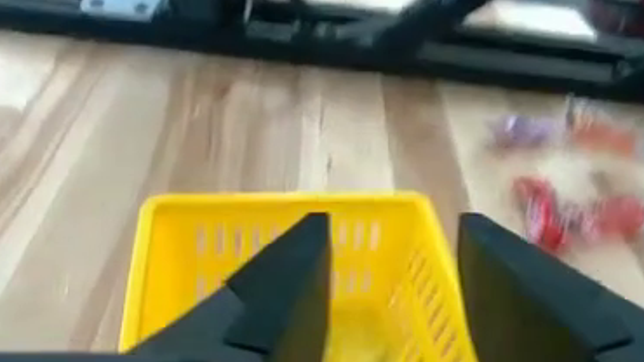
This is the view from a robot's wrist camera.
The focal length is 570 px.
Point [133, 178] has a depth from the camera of 0.306 m.
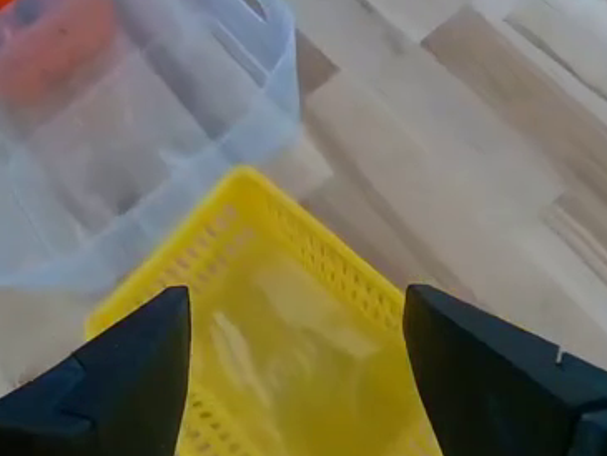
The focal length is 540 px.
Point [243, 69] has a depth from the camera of 0.338 m.
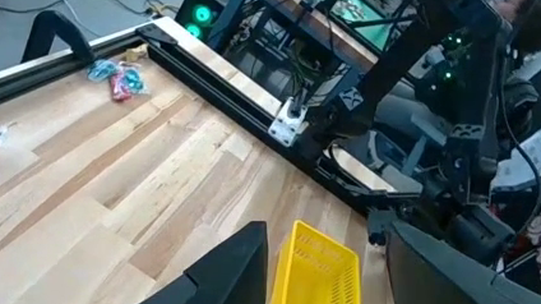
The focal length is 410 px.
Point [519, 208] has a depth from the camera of 0.691 m.
